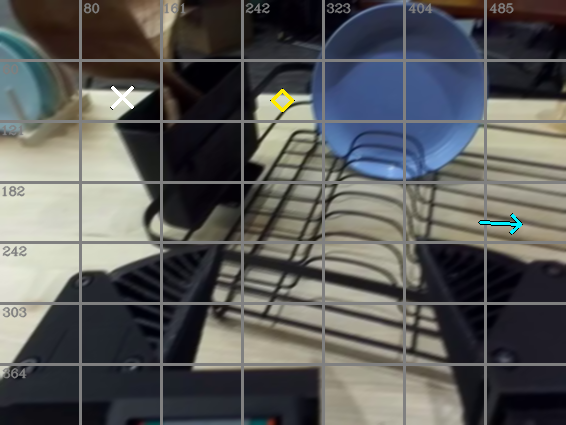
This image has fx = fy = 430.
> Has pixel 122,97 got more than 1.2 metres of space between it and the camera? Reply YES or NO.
NO
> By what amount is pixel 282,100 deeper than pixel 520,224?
around 0.231 metres
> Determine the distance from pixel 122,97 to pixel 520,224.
around 0.574 metres
